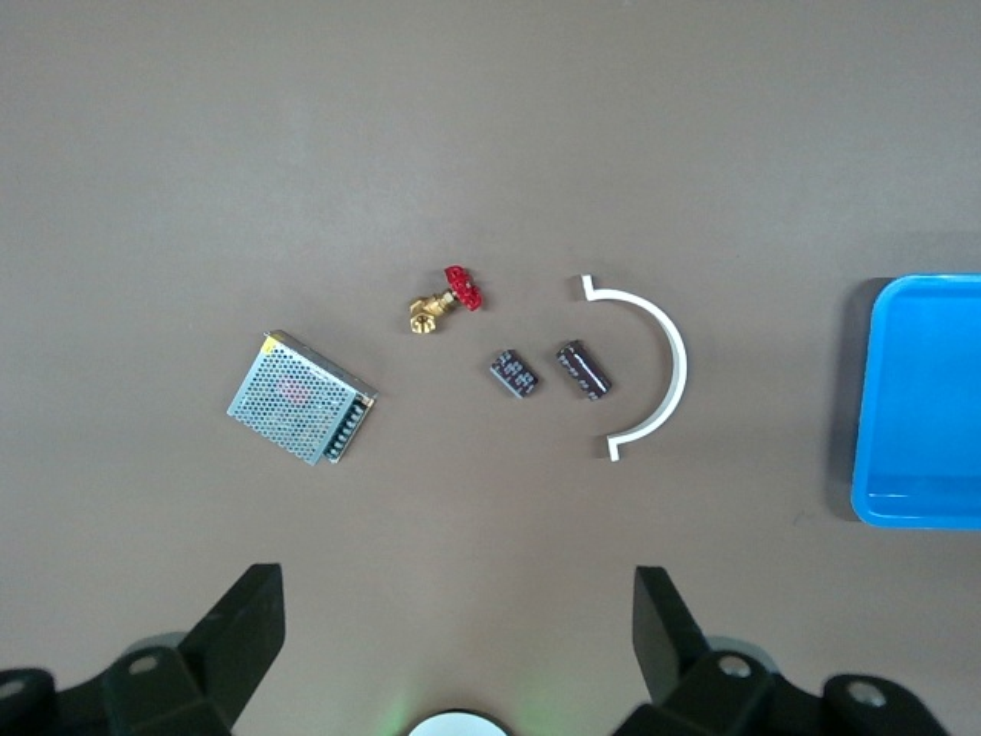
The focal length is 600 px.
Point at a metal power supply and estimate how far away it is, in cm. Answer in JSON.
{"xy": [298, 399], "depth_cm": 63.1}
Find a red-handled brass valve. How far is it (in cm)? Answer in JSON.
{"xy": [426, 307], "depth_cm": 60.7}
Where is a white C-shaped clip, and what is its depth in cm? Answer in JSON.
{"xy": [593, 295], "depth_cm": 60.3}
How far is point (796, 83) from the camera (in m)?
0.580
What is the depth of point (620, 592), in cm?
68.4
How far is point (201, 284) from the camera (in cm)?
64.5
